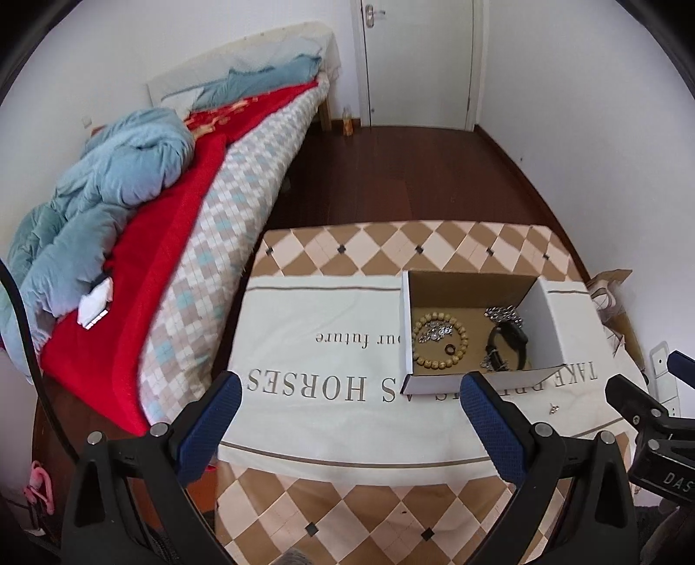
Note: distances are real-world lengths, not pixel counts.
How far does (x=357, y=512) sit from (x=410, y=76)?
7.350ft

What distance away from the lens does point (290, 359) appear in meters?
0.313

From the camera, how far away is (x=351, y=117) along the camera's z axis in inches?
69.33

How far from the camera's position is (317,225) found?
1.126m

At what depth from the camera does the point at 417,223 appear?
43.3cm

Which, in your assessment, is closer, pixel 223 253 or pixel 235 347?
pixel 235 347

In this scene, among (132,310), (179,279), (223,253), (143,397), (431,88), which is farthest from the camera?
(431,88)

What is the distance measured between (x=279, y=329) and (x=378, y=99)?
6.626 ft

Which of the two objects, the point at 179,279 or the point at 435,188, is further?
the point at 435,188

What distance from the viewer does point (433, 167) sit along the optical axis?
1378 mm

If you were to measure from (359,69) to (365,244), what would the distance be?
1.844 metres

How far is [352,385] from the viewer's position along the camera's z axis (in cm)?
29.0

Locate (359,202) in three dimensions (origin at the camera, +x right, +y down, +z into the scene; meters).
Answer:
(0.047, -0.436, 1.206)

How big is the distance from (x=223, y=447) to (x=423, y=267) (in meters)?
0.361

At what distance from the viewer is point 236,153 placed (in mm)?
615

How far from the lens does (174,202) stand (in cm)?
47.0

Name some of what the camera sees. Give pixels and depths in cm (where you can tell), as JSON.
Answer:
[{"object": "wooden bead bracelet", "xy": [439, 343]}, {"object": "black strap watch", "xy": [506, 343], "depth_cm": 29.6}, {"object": "bed", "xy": [173, 217], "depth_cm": 43.6}, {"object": "small metal earring", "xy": [553, 407], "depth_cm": 23.9}, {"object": "open white cardboard box", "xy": [406, 330], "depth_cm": 24.7}]

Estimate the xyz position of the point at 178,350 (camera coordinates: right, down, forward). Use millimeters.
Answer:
(-247, 79, 322)
